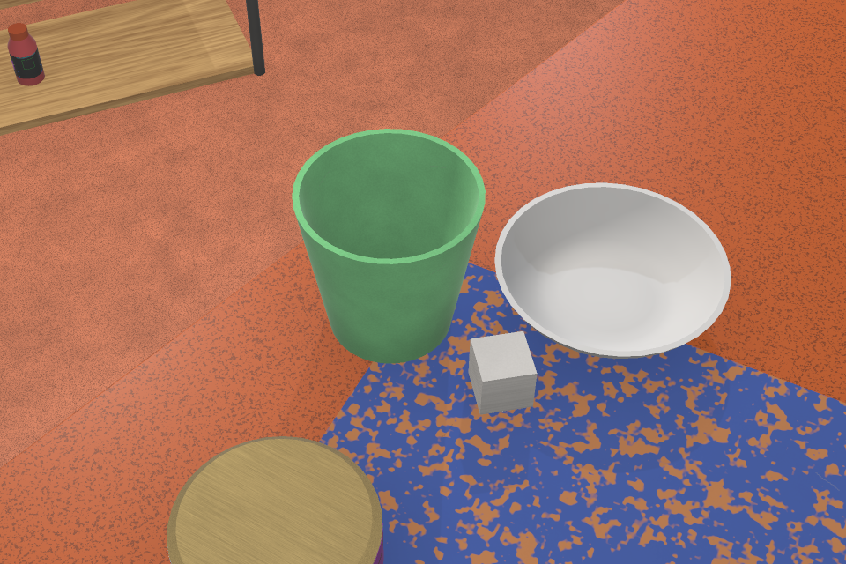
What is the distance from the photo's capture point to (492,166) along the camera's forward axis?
0.69 m

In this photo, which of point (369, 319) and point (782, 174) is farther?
point (782, 174)

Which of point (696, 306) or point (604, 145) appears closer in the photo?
point (696, 306)

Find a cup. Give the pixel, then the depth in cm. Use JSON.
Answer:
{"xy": [389, 219], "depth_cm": 61.0}

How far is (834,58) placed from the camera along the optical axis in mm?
753

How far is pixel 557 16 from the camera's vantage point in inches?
89.26

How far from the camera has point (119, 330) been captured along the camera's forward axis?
1773 mm

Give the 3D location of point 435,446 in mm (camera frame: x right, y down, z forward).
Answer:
(6, 73, 564)

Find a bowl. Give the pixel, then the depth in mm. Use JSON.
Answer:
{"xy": [612, 270], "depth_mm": 630}

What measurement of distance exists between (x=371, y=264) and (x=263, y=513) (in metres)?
0.11

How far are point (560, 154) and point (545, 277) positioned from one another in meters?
0.10

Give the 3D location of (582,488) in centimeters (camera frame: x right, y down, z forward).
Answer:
(6.9, 9.0, 55.0)

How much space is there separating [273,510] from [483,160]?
0.26 metres

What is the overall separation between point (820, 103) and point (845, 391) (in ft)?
0.68

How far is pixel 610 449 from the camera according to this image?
0.56 meters

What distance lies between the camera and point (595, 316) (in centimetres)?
61.0

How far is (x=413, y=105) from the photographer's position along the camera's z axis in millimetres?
2101

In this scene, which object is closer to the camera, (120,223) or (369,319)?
(369,319)

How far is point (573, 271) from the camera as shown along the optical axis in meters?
0.63
